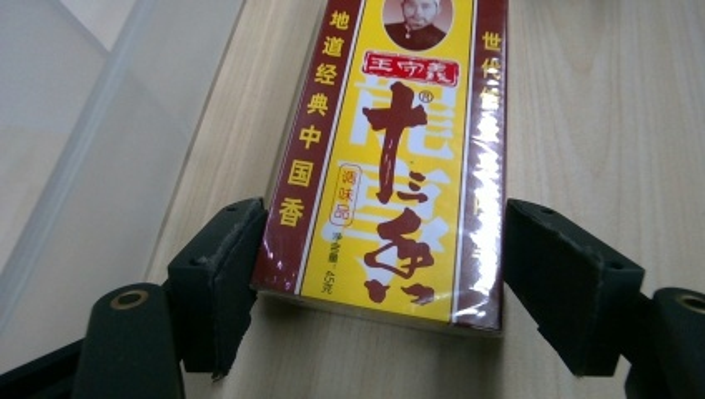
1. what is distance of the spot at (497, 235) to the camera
I'd estimate 7.8 cm.
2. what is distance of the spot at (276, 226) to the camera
I'd estimate 8.0 cm.
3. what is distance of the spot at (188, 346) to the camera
I'd estimate 6.6 cm.
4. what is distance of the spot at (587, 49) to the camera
I'd estimate 14.3 cm.
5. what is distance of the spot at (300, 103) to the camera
I'd estimate 9.6 cm.
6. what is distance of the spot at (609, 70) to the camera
I'd estimate 13.9 cm.
